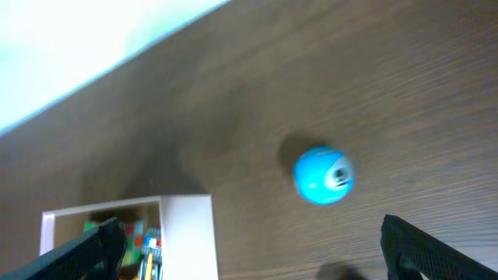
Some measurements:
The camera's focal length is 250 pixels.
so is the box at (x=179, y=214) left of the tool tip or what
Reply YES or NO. YES
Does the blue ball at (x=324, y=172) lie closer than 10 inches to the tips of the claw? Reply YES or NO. YES
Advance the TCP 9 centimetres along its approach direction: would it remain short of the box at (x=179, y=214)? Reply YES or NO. YES
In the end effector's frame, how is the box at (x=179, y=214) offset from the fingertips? left 2.9 inches / down 4.6 inches / forward 5.6 inches
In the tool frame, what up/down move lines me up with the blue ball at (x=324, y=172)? down 2.3 inches
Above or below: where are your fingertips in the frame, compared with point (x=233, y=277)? above
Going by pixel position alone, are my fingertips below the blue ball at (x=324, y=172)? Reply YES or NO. YES
